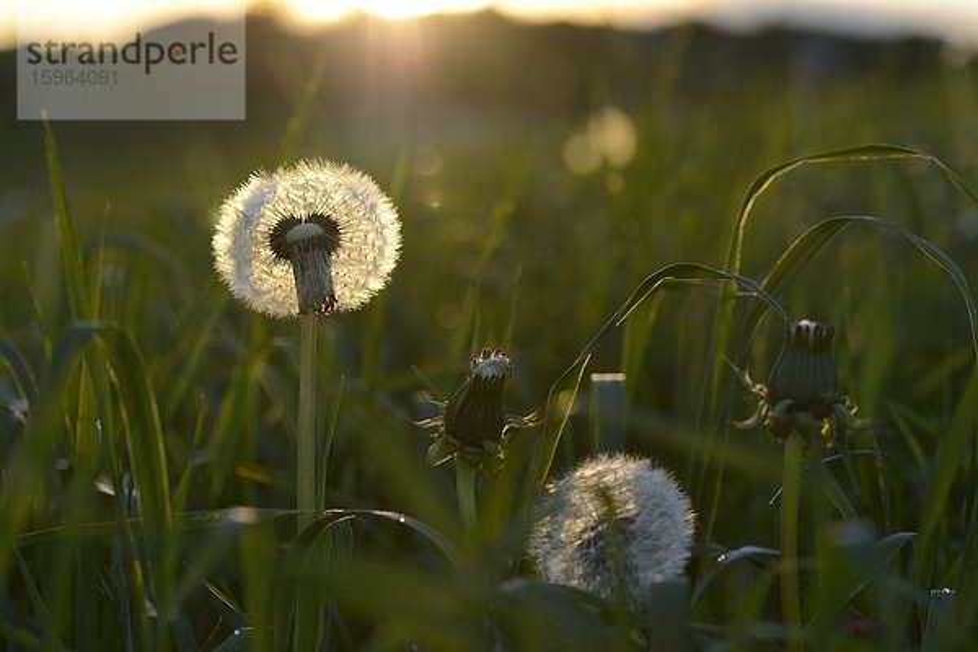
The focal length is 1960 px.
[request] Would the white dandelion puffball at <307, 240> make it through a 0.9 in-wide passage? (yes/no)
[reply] No
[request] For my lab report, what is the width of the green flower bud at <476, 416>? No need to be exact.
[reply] 1 in
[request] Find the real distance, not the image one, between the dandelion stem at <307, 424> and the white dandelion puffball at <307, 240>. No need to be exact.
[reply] 2 in
